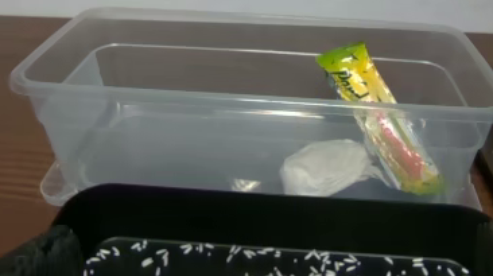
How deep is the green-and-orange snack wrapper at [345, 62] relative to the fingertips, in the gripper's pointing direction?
Approx. 0.246 meters.
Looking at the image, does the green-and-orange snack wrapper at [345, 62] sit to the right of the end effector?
Yes.
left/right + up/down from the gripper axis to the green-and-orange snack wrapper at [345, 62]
Right 0.055 meters, then down 0.058 meters.
